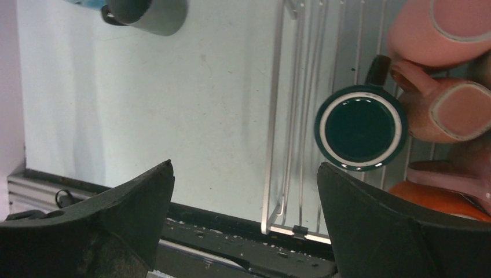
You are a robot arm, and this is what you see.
### How much more forward travel do the fingers need to be level with the teal mug seen at (360, 128)?
1: 7.0 cm 2: 3.6 cm 3: 14.0 cm 4: 1.8 cm
1

### Left or right: where is the teal mug seen at (360, 128) relative to the jaws?
1: left 2: right
2

